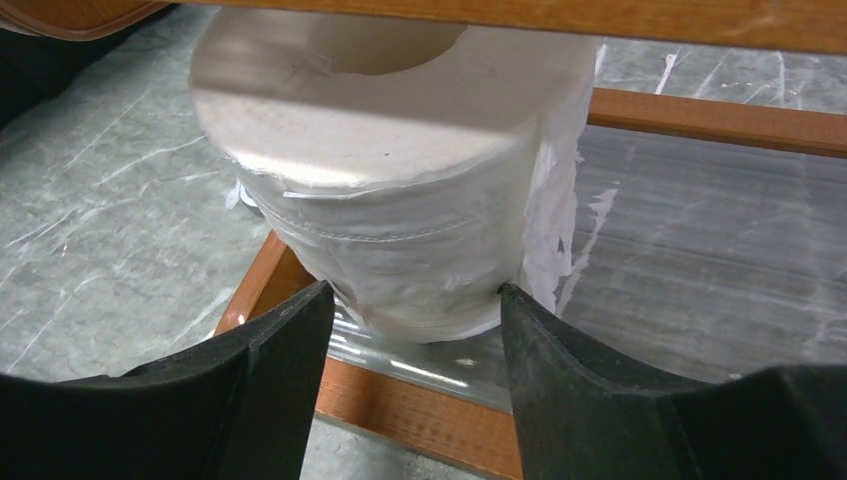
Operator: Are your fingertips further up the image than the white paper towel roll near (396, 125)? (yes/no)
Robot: no
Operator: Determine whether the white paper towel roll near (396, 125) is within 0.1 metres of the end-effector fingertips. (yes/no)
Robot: yes
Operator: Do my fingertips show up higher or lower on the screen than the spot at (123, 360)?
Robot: higher
